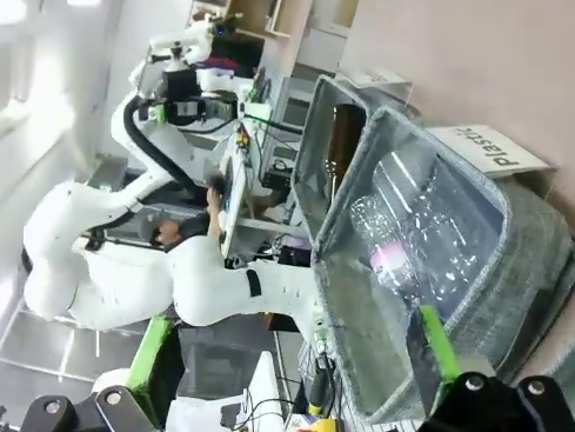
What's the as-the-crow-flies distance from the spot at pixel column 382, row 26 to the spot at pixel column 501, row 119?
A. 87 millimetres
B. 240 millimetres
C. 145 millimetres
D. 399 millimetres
D
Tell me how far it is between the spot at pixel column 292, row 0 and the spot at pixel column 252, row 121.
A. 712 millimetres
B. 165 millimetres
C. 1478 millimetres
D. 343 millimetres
A
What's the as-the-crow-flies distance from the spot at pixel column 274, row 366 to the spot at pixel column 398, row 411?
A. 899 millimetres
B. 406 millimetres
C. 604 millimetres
A
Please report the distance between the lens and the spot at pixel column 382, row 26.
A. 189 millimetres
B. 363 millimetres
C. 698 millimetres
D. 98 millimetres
C
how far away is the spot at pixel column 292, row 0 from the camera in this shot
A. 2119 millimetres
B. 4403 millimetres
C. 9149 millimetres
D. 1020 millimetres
A
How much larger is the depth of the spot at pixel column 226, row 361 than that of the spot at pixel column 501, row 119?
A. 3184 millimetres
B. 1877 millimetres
A
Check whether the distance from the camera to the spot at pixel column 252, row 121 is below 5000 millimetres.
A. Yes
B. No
A
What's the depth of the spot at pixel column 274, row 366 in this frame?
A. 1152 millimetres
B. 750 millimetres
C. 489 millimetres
A
